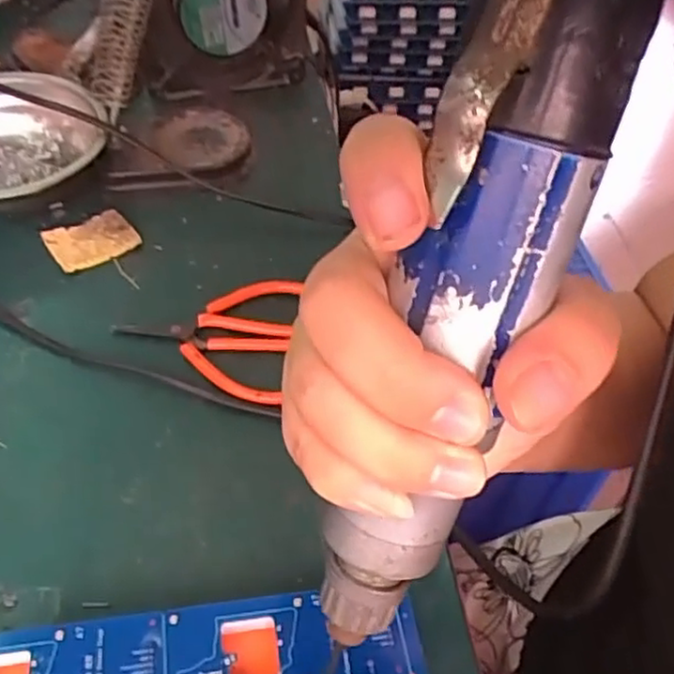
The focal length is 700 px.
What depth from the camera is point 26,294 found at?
15.33 inches

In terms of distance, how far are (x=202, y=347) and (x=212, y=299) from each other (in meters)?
0.036

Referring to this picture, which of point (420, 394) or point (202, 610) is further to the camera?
point (202, 610)

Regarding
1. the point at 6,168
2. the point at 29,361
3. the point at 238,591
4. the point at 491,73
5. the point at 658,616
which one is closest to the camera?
the point at 491,73

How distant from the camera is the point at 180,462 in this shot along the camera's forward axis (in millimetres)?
322

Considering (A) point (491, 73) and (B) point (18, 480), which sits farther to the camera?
(B) point (18, 480)

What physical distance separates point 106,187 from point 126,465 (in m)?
0.207

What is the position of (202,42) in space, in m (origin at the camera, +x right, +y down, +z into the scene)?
(-0.096, -0.208, 0.511)

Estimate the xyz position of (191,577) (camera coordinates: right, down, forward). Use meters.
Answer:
(-0.062, 0.102, 0.287)

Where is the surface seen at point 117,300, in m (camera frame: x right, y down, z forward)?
(-0.123, -0.020, 0.391)

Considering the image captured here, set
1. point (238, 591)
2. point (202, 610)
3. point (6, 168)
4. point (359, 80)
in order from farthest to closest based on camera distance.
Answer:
point (359, 80), point (6, 168), point (238, 591), point (202, 610)

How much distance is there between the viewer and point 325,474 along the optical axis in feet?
0.567

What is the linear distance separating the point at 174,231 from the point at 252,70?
178mm

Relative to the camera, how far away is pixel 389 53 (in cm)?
77.3

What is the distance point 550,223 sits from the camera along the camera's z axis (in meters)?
0.149

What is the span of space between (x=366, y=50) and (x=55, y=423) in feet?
1.890

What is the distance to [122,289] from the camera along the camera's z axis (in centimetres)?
39.6

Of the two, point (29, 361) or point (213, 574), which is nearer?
point (213, 574)

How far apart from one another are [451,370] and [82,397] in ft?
0.800

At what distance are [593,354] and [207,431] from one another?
0.218 metres

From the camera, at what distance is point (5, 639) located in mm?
245

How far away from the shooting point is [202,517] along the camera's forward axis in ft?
0.999

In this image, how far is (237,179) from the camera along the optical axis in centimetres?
46.6
